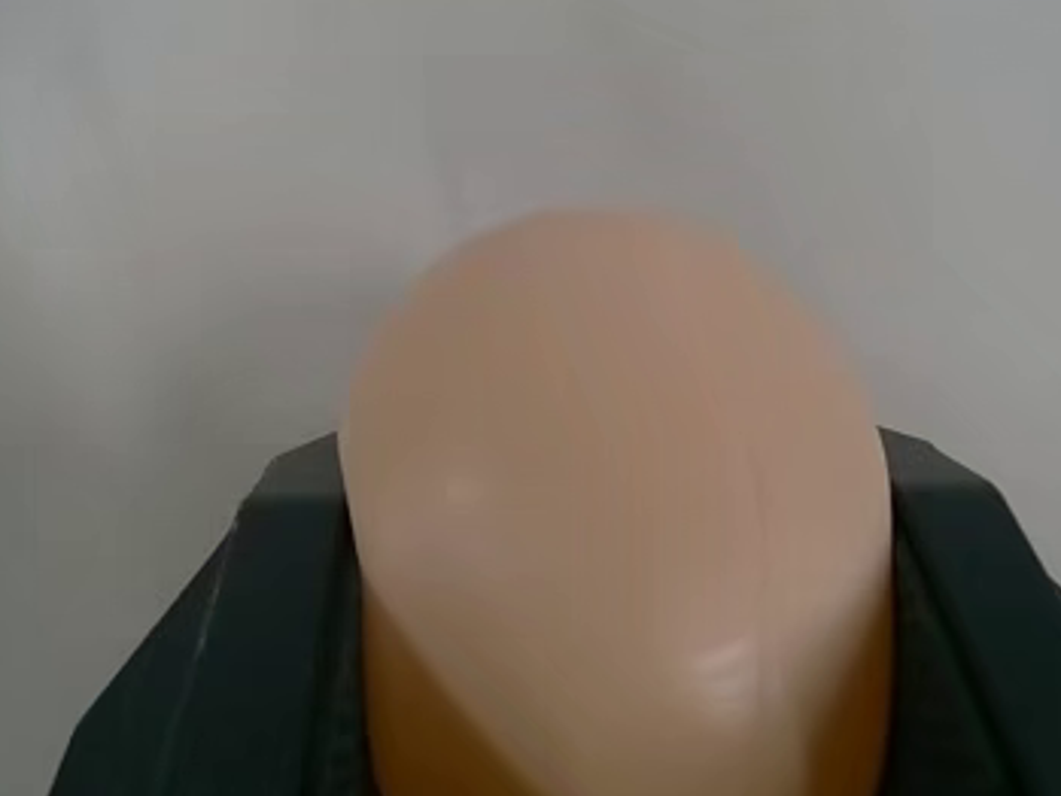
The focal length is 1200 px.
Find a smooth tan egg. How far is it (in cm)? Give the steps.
Position in the image: (615, 469)
Opposite edges: (366, 606), (890, 553)
Size in the image = √((890 − 366)² + (606 − 553)²) = 527 px
Real size ≈ 3.1 cm
Depth = focal length × real size / size in the image = 1200 × 3.1 / 527 = 7.1 cm
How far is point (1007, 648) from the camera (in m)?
0.063
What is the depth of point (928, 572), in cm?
6.9
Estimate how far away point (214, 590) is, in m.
0.068
